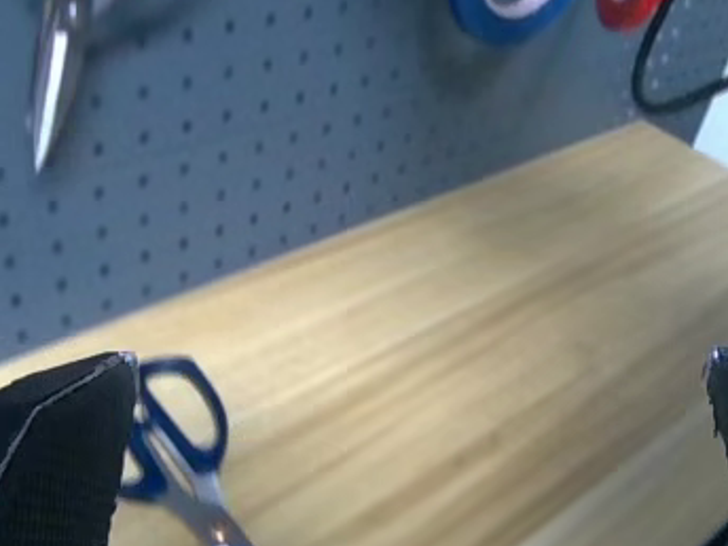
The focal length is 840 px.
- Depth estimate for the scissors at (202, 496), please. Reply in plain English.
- Measured from the camera, the scissors at (202, 496) are 381 millimeters away.
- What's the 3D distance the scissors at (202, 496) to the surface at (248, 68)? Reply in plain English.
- Taking depth into account, the scissors at (202, 496) and the surface at (248, 68) are 215 millimeters apart.
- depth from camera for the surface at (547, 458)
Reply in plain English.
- The distance between the camera and the surface at (547, 458) comes out to 435 millimeters.
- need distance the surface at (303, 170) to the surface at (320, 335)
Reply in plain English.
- Measured point to point, the surface at (303, 170) and the surface at (320, 335) are 101 millimeters apart.
